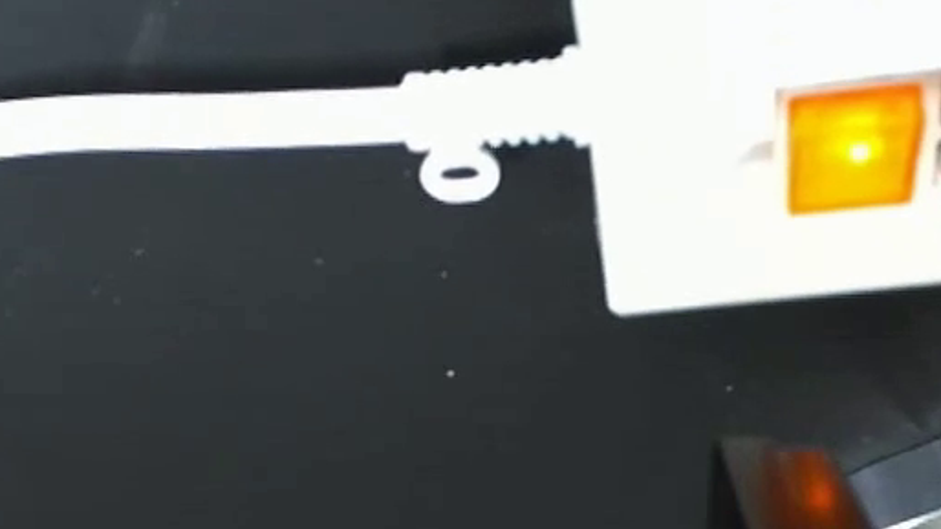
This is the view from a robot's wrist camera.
- In the real world, how wide is the orange switch, in cm?
- My estimate is 2.0 cm.
- Based on this photo, what's the distance between the orange switch near x=854, y=156 and the black table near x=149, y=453, in cm?
- My estimate is 16.7 cm.
- Which is closer: the black table, the orange switch?
- That's the orange switch.
